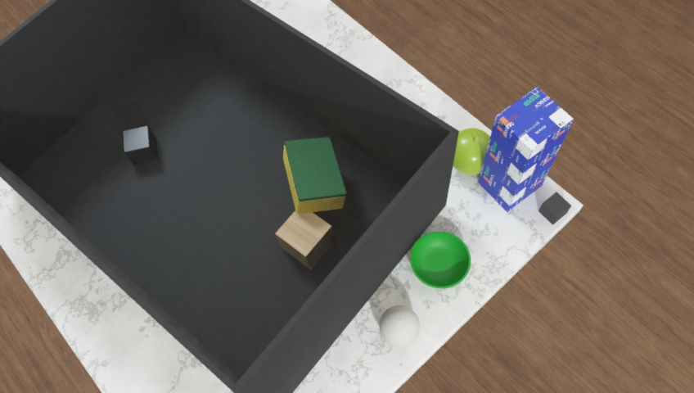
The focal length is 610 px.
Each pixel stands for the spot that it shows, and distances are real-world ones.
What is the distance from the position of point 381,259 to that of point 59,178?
0.575 m

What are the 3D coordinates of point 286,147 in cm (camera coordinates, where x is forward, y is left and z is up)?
(91.3, 8.9, 7.2)

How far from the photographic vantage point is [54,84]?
981 mm

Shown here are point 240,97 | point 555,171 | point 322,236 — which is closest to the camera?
point 322,236

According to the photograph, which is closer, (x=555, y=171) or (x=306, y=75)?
(x=306, y=75)

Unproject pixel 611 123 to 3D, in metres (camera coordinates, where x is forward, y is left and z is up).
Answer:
(1.967, -0.848, 0.235)

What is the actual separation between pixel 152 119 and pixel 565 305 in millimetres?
1244

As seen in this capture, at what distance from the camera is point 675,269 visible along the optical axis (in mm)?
1749

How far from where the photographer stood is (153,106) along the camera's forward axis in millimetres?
1071

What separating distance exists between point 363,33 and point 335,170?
1.091 ft

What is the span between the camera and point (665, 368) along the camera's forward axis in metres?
1.638

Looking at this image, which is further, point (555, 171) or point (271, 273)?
point (555, 171)

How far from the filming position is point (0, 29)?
2.330 m

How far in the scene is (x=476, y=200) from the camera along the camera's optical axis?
3.126 feet

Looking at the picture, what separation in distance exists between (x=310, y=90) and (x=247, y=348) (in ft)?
1.303

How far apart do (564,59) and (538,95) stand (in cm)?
141.4

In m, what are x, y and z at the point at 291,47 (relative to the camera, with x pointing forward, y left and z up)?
(0.879, 0.079, 0.213)

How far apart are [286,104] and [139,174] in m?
0.270

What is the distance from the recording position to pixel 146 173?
1.013 metres

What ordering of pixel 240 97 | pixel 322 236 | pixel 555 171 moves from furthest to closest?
pixel 555 171
pixel 240 97
pixel 322 236

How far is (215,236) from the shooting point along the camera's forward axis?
95.6cm

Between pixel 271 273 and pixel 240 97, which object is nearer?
pixel 271 273

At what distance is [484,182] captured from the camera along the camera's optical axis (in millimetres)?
946
